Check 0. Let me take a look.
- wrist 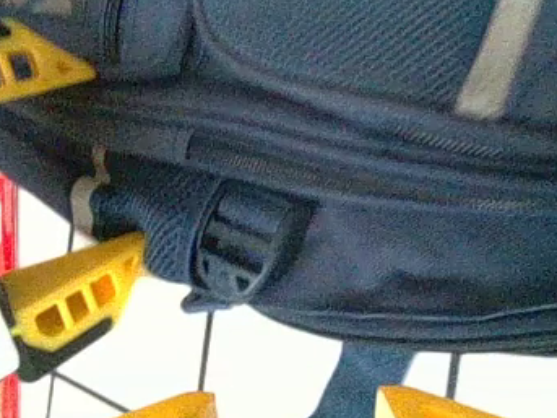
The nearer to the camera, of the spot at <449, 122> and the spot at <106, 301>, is the spot at <449, 122>.
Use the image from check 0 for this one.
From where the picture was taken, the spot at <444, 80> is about 135mm away.
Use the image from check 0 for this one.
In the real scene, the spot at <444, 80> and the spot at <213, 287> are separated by 110mm, point to point.
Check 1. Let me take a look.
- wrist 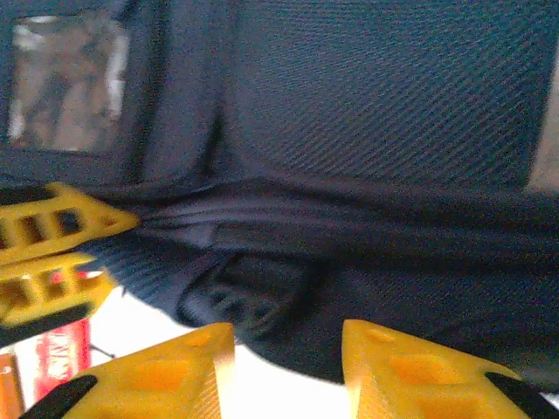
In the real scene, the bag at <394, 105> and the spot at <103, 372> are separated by 99mm, point to point.
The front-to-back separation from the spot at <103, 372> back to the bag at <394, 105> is 36mm.
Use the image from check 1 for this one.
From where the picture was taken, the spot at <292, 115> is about 119mm away.
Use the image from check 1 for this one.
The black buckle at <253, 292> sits 116mm from the camera.
